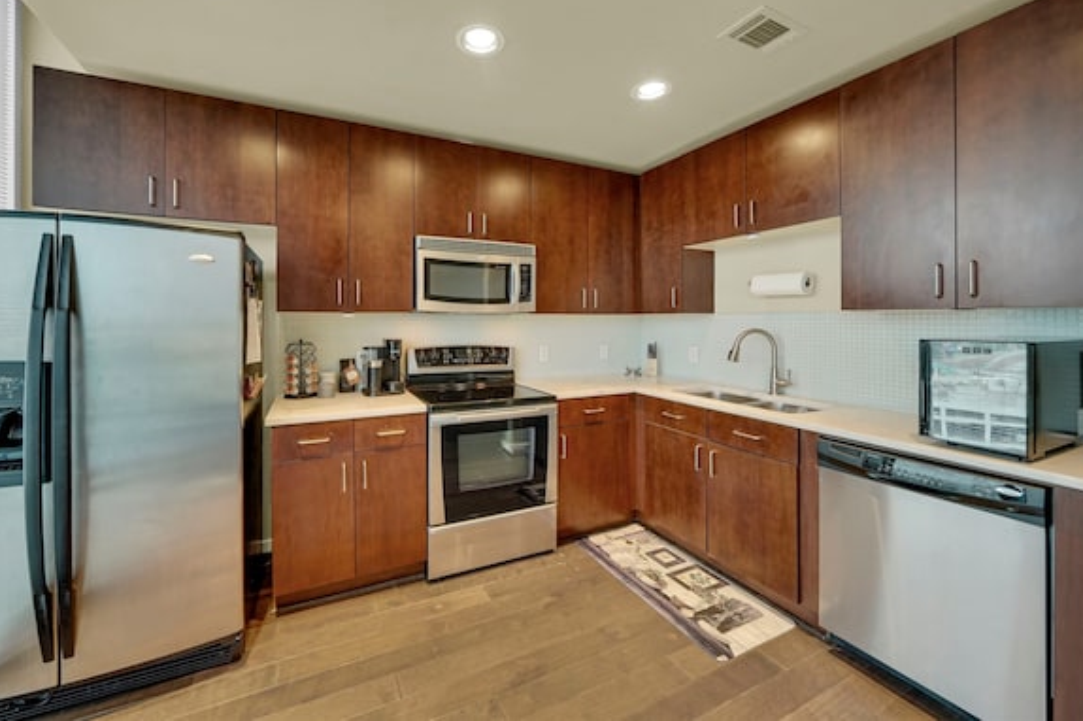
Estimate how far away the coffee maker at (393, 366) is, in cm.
263.9
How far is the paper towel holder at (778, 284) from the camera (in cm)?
250.8
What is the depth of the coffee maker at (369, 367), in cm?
255.1
